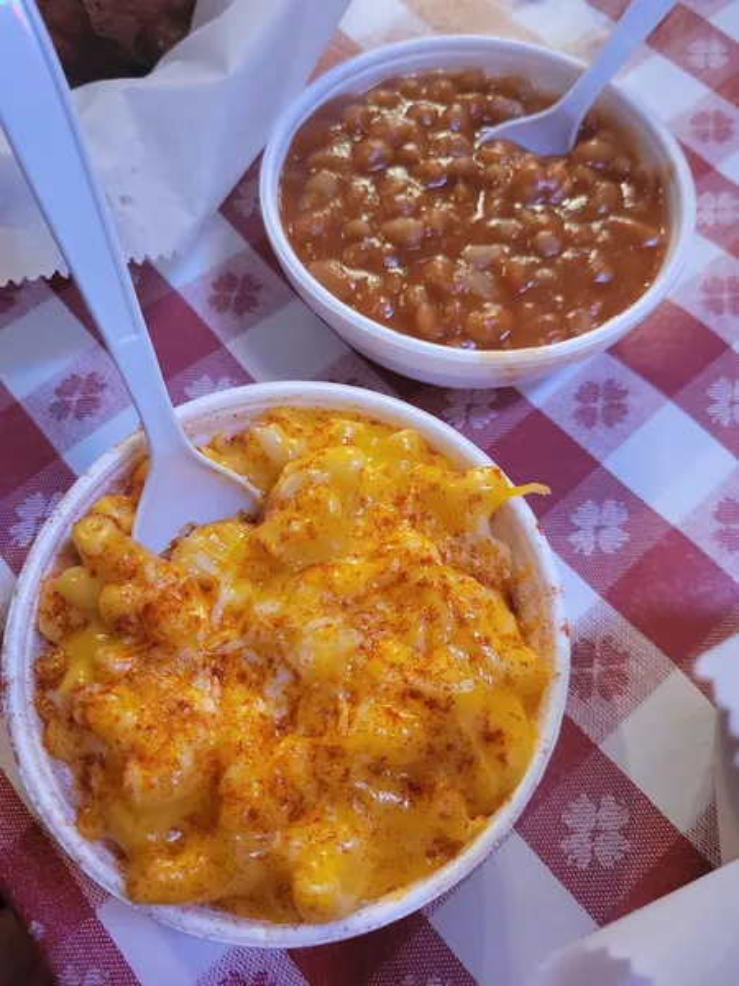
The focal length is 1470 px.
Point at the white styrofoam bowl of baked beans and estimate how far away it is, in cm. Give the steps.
Position in the image: (546, 82)
Endpoints: (260, 191), (690, 230)
Apparent size = sqrt((690 - 260)^2 + (230 - 191)^2) = 432 px
True size ≈ 11.2 cm
Distance = focal length * true size / apparent size = 1470 * 11.2 / 432 = 38.1 cm
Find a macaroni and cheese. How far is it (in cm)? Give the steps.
Position in the image: (293, 676)
Endpoints: (91, 838), (539, 488)
Apparent size = sqrt((539 - 91)^2 + (838 - 488)^2) = 569 px
True size ≈ 11.8 cm
Distance = focal length * true size / apparent size = 1470 * 11.8 / 569 = 30.5 cm
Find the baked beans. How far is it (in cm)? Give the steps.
Position in the image: (468, 214)
Endpoints: (284, 175), (662, 253)
Apparent size = sqrt((662 - 284)^2 + (253 - 175)^2) = 386 px
True size ≈ 10.0 cm
Distance = focal length * true size / apparent size = 1470 * 10.0 / 386 = 38.1 cm
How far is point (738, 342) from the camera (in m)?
0.39
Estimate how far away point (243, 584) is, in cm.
31.5
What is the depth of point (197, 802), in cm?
30.0
